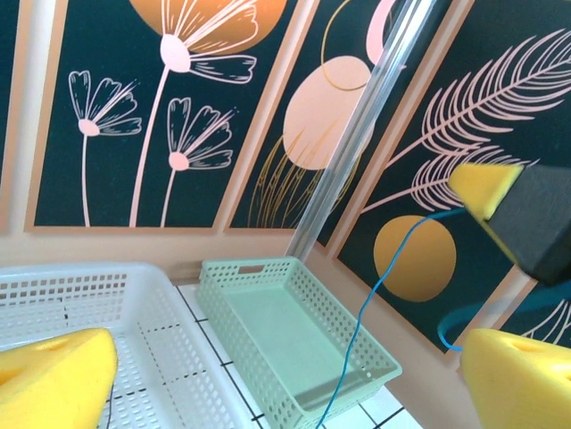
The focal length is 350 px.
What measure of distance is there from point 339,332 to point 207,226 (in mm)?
347

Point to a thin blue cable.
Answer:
(362, 310)

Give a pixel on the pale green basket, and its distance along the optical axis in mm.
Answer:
[293,331], 721 mm

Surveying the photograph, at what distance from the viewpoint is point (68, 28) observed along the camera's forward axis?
418mm

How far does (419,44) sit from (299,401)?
28.29 inches

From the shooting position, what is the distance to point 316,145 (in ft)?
2.57

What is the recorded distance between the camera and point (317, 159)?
2.658 feet

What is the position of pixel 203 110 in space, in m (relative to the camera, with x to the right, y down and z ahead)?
(-0.131, -0.174, 0.579)

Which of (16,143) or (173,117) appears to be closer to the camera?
(16,143)

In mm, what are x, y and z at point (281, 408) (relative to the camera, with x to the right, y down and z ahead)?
(-3, 269, 491)

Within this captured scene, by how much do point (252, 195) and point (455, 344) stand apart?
0.49 metres

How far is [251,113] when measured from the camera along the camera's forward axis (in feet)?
2.09

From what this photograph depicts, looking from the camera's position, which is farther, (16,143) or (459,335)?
(459,335)

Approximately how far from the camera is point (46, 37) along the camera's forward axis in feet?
1.35

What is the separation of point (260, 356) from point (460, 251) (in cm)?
41.4

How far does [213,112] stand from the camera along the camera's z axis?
1.942 feet

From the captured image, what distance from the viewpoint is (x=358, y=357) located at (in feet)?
2.25

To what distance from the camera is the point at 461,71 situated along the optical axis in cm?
66.0

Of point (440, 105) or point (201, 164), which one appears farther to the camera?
point (440, 105)
